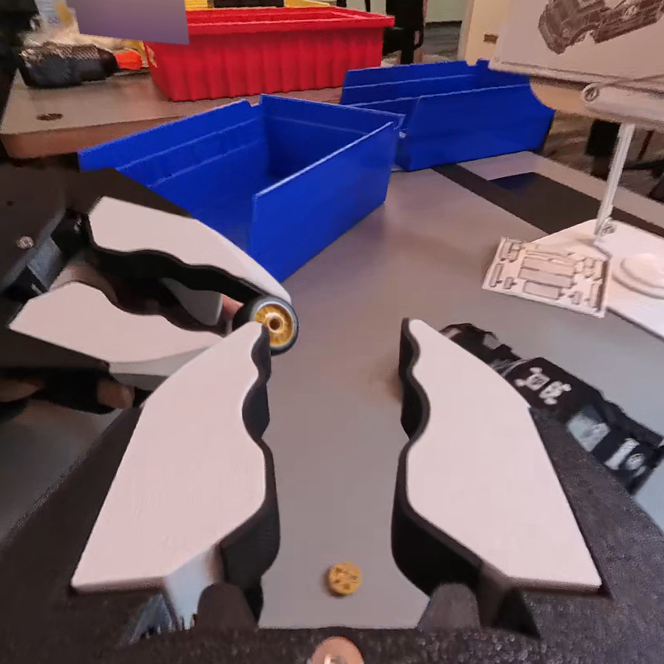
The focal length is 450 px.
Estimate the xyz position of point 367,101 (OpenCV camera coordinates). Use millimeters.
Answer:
(63, -394, 792)

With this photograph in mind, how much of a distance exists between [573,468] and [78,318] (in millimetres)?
167

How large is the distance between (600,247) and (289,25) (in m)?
0.594

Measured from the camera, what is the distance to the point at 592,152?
2.322 m

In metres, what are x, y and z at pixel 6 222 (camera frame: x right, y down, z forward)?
(-0.130, -0.043, 0.183)

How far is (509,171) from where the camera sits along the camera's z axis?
67.8 cm

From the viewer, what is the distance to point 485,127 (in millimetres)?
683

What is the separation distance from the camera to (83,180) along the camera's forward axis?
0.200 meters

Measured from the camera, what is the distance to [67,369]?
0.159 metres

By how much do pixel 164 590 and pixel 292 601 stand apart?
7.19 inches

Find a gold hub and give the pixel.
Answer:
[272, 324]

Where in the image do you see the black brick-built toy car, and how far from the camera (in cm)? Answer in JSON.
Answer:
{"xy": [576, 415], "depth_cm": 25.7}

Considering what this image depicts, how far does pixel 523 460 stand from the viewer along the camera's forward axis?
0.079 m

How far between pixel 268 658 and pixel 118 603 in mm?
23

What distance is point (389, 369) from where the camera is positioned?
0.344 metres

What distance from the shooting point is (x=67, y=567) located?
6.2 cm
